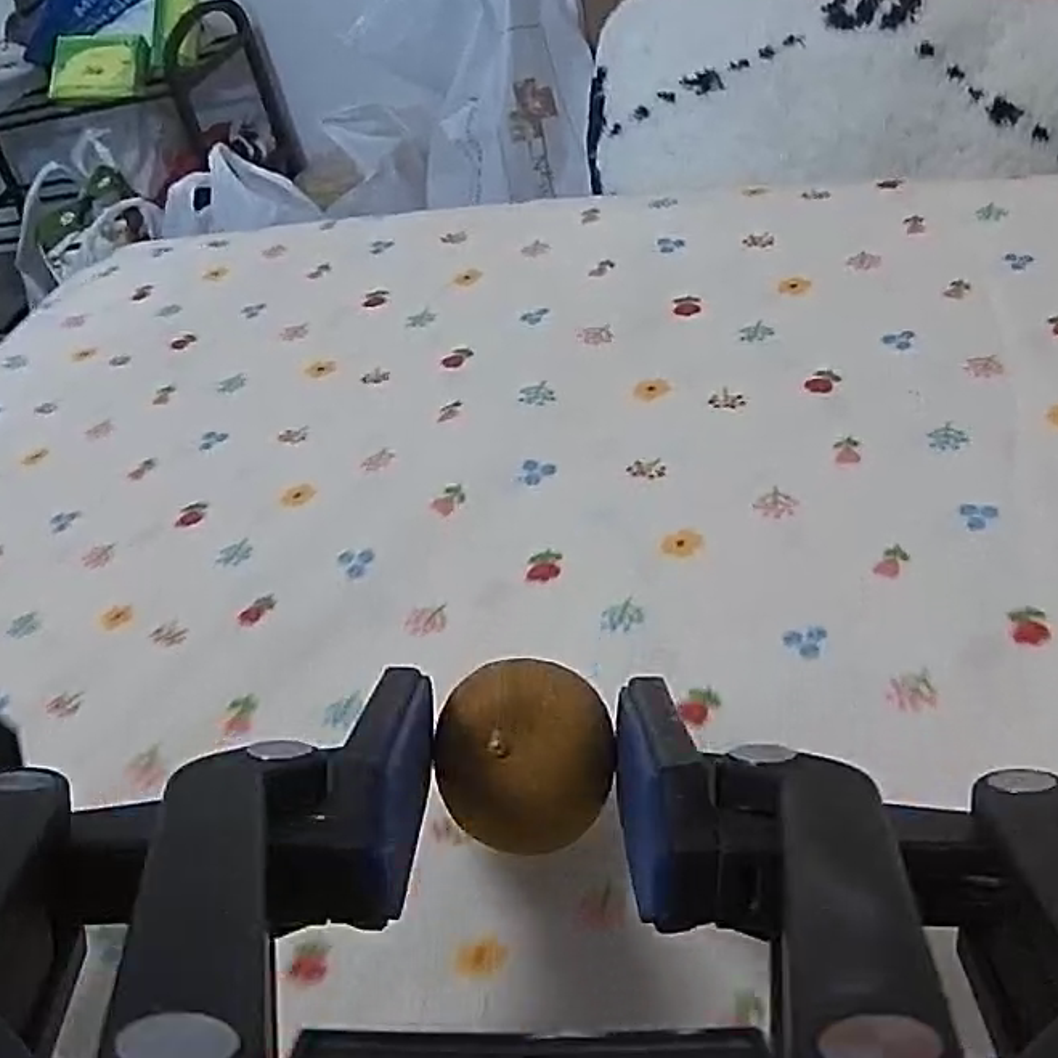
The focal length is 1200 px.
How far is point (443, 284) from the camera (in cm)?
31.6
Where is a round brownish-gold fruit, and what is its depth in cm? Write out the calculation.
Pixel: (519, 732)
Opposite edges: (514, 853), (532, 659)
Span in pixels = √((532 − 514)² + (853 − 659)²) = 195 px
True span ≈ 2.2 cm
Depth = focal length × true span ÷ span in pixels = 1200 × 2.2 ÷ 195 = 13.5 cm
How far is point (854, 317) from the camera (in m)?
0.262
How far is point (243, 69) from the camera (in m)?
1.695
